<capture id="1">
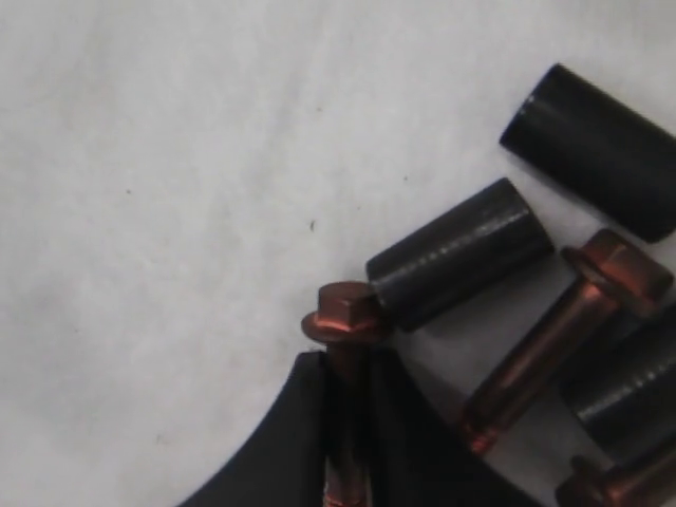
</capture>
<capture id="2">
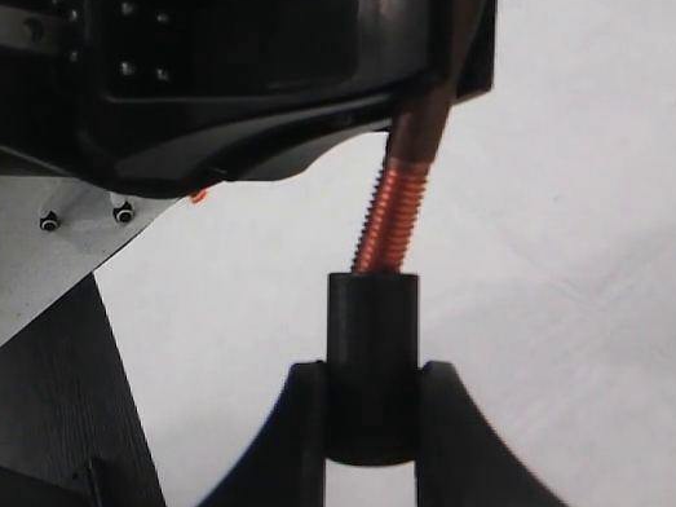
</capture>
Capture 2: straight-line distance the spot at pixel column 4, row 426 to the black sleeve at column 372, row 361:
612 mm
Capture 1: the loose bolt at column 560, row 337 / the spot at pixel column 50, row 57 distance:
135 mm
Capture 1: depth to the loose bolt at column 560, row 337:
98 mm
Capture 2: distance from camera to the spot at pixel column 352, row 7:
103 mm
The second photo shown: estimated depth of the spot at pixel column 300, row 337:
500 mm
